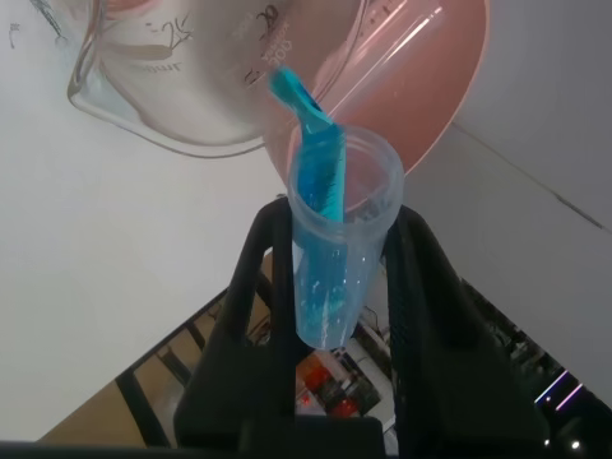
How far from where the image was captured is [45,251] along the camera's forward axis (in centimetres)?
24.0

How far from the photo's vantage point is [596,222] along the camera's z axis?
0.37 metres

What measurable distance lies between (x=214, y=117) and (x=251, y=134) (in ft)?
0.11

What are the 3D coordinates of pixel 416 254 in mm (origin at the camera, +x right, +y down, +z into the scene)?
(27, 6, 100)

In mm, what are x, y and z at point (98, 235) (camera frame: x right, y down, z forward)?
(-129, 4, 257)

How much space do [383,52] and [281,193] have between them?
138mm

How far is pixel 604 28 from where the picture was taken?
25.2 centimetres

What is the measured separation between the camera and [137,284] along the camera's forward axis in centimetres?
31.2

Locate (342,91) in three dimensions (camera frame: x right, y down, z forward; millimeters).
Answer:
(25, -95, 286)

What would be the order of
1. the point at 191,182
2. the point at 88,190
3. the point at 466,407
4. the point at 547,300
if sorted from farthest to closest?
the point at 547,300, the point at 191,182, the point at 88,190, the point at 466,407

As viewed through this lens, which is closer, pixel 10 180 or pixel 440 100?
pixel 10 180

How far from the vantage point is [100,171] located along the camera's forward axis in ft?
0.75

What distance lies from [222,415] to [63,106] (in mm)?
183

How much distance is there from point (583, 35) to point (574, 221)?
0.18 m

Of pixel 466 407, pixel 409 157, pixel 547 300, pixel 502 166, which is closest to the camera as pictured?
pixel 466 407

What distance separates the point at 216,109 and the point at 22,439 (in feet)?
1.10

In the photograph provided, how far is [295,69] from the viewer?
19.0cm

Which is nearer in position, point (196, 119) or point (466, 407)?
point (466, 407)

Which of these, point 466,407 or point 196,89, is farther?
point 196,89

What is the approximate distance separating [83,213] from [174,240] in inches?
2.99

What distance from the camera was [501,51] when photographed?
327 mm

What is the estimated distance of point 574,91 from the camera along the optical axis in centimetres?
29.7

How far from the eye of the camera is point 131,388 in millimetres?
820
